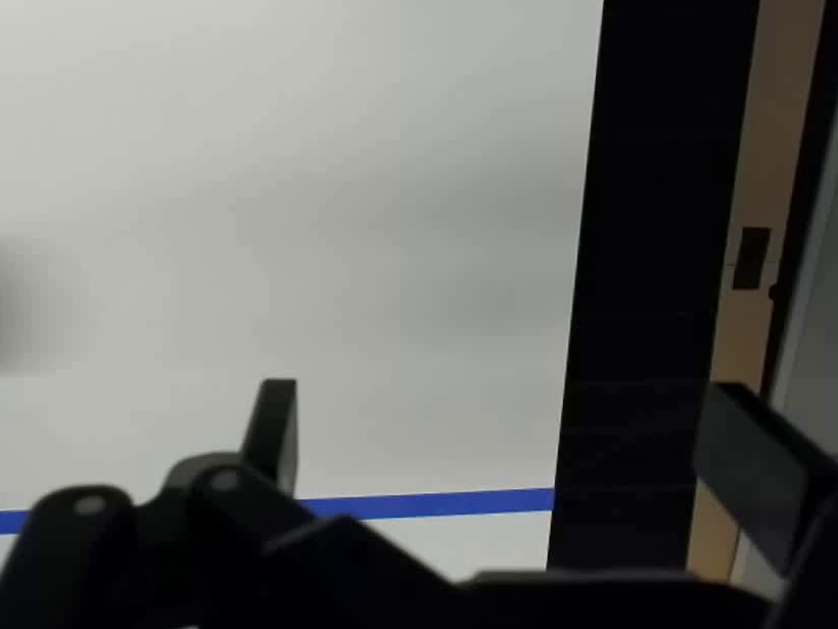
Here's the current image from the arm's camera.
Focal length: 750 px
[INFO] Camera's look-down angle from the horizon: 65°
